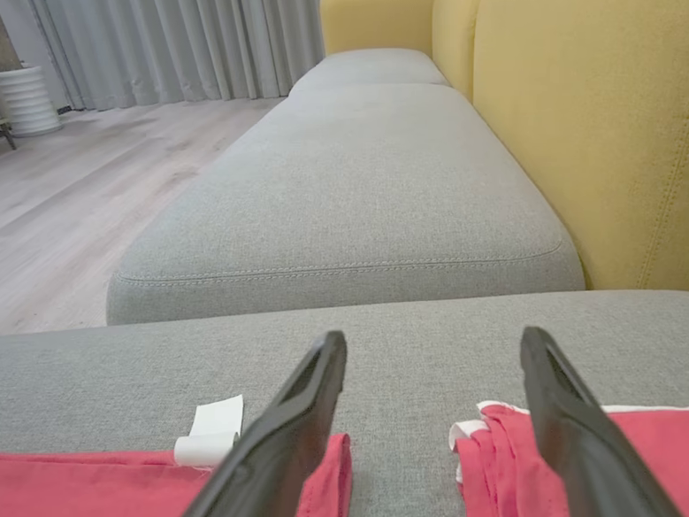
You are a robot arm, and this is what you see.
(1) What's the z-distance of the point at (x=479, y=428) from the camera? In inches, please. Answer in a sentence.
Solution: The photo places the point at (x=479, y=428) at a depth of 6.5 inches.
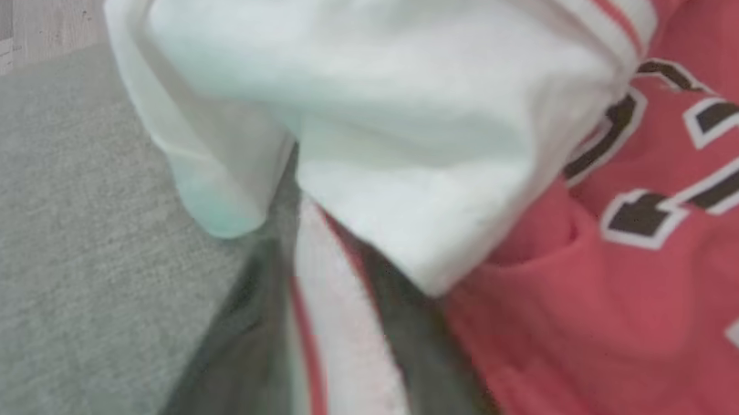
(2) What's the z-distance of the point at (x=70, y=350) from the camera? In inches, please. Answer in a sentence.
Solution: The photo places the point at (x=70, y=350) at a depth of 3.5 inches.
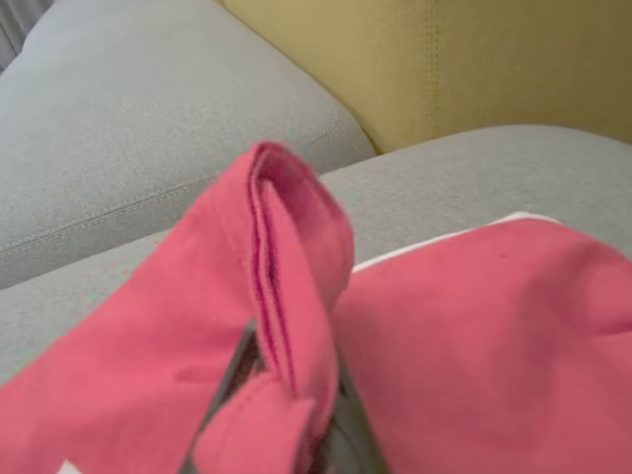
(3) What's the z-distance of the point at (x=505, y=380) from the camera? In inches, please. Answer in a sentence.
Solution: The photo places the point at (x=505, y=380) at a depth of 5.1 inches.
